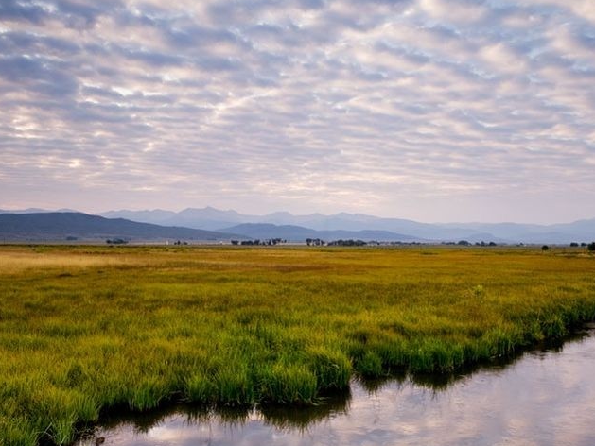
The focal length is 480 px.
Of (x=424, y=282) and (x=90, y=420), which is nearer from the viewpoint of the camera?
(x=90, y=420)

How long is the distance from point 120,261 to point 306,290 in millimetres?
36483

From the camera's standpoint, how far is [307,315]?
2139 centimetres

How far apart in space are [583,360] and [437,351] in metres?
6.05

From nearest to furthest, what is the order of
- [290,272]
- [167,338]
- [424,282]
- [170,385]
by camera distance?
[170,385]
[167,338]
[424,282]
[290,272]

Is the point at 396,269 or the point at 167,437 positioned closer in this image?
the point at 167,437

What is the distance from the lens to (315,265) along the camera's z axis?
5996 cm

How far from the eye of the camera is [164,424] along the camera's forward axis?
11567 millimetres

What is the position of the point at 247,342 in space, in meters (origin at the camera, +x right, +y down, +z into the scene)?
(-1.69, 4.10, 16.60)

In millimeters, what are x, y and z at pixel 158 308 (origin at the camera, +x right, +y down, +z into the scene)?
(-6663, 4128, 23400)

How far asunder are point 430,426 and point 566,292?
25.3 m

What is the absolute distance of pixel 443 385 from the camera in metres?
14.8

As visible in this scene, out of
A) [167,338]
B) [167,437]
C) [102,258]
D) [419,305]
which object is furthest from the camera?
[102,258]

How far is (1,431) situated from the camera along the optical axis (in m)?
9.52

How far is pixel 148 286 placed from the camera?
1252 inches

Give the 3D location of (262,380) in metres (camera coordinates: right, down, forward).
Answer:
(-0.95, 4.37, 13.47)

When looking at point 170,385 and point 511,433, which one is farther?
point 170,385

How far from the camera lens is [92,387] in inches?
478

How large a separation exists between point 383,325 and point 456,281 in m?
21.2

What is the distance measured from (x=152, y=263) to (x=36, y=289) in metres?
30.0

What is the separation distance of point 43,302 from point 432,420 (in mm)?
20578

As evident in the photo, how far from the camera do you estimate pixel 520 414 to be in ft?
39.9

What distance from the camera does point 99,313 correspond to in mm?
21532
